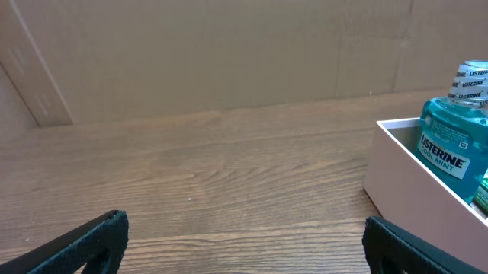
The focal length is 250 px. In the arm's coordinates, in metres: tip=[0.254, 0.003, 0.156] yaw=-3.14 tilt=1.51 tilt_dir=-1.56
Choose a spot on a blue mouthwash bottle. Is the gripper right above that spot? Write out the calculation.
Blue mouthwash bottle: at (451, 151)
Spot straight below the gripper: below the image
Error right in the image ≈ 0.191 m
Error up in the image ≈ 0.132 m
Image right, in the arm's axes = (cos(yaw), sin(yaw)) = (cos(-3.14), sin(-3.14)) = (-1.000, -0.002)
Image up, in the arm's axes = (-sin(yaw), cos(yaw)) = (0.002, -1.000)
Move = error right × image right + error up × image up = 0.191 × (-1.000, -0.002) + 0.132 × (0.002, -1.000) = (-0.191, -0.132) m
Target = tip + move = (0.254, 0.003) + (-0.191, -0.132) = (0.063, -0.129) m
Distance to move = √((-0.191)² + (-0.132)²) = 0.232 m
Lined up (within 0.02 m)? 0.232 ≥ 0.02, so no
